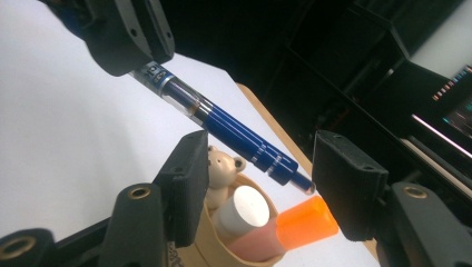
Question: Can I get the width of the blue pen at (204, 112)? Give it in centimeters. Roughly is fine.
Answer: 1

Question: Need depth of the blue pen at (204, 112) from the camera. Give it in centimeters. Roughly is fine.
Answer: 10

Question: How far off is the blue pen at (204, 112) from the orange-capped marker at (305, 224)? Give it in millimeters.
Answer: 91

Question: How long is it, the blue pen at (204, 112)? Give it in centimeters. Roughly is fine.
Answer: 9

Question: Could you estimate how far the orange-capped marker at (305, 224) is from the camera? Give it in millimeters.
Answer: 142

